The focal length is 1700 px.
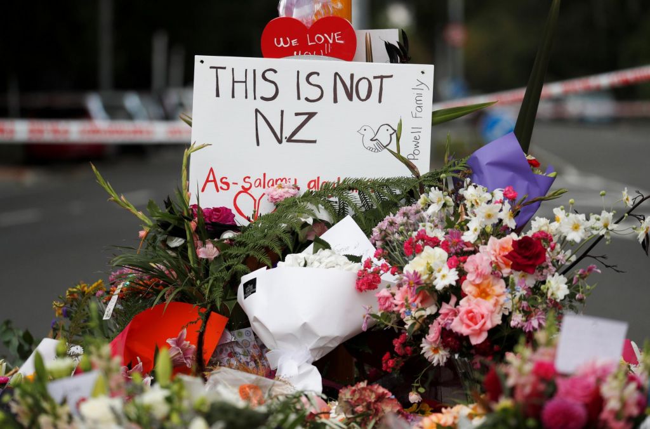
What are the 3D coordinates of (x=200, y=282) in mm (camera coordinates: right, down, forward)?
(-358, 194, 4871)

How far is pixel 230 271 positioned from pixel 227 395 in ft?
5.60

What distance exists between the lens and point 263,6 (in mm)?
72250

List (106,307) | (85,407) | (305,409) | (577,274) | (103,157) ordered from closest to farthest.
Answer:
(85,407), (305,409), (577,274), (106,307), (103,157)

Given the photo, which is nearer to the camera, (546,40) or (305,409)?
(305,409)

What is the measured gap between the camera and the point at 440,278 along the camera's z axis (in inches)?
158

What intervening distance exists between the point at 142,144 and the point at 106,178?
969 centimetres

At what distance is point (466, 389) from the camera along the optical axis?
414 cm

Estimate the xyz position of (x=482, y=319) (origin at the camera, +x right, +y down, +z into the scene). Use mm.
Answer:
(366, 245, 3955)

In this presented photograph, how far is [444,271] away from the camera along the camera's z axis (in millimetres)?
4027

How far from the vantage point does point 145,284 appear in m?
5.08

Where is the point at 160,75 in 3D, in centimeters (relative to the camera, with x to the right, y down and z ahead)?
(-543, -457, 5591)

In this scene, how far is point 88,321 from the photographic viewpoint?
218 inches

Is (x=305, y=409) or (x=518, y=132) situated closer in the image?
(x=305, y=409)

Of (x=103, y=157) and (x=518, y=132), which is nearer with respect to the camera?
(x=518, y=132)

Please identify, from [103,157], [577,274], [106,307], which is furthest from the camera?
[103,157]

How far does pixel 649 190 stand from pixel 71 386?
2272 centimetres

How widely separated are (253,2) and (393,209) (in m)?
66.4

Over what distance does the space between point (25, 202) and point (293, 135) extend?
2213cm

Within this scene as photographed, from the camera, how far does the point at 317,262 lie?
4.57 meters

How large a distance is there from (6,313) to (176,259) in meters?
8.16

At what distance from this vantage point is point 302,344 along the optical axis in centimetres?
446

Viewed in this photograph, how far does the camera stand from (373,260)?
4.58 meters
